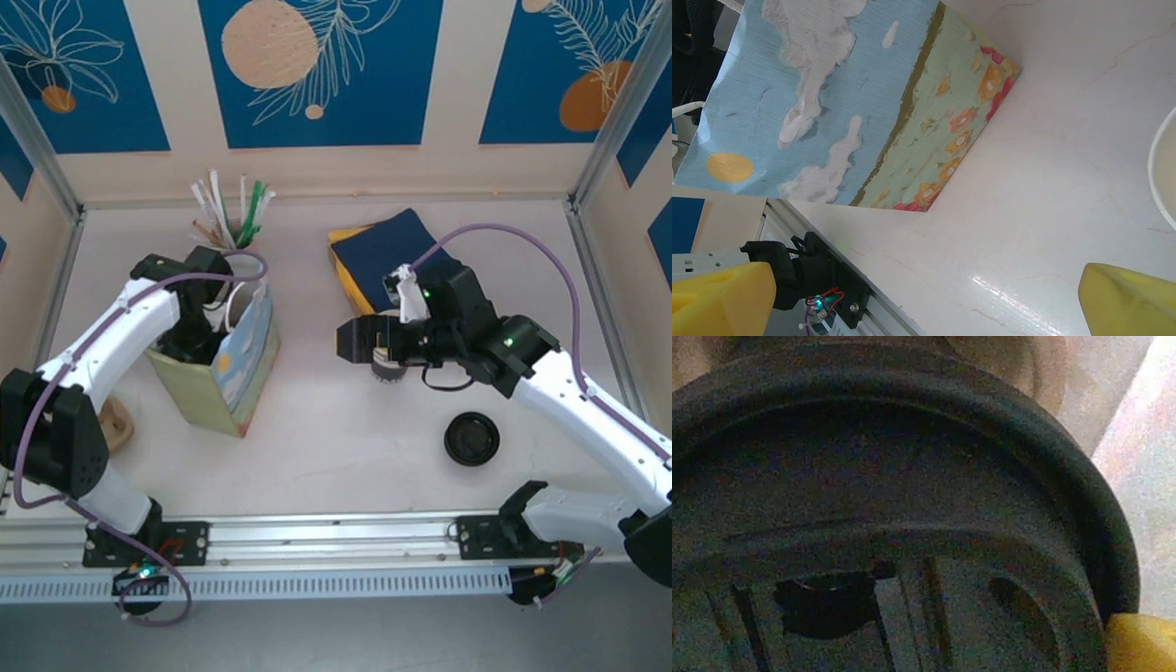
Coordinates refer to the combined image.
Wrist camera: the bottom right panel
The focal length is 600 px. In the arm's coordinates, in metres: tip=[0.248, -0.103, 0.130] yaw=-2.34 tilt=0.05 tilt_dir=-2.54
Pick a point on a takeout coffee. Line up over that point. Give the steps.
Takeout coffee: at (844, 563)
Spot straight below the gripper: (854, 647)
Error right in the picture ≈ -0.002 m
Error up in the picture ≈ 0.025 m
Picture right, in the arm's axes = (cos(yaw), sin(yaw)) = (cos(-2.34), sin(-2.34)) = (-0.696, -0.718)
Picture up, in the arm's axes = (-sin(yaw), cos(yaw)) = (0.718, -0.696)
Move = error right × picture right + error up × picture up = -0.002 × (-0.696, -0.718) + 0.025 × (0.718, -0.696) = (0.019, -0.016) m
Target = tip + move = (0.248, -0.103) + (0.019, -0.016) = (0.267, -0.119) m
Length of the move = √(0.019² + (-0.016)²) = 0.025 m
Lined up already (within 0.02 m)? 0.025 ≥ 0.02, so no
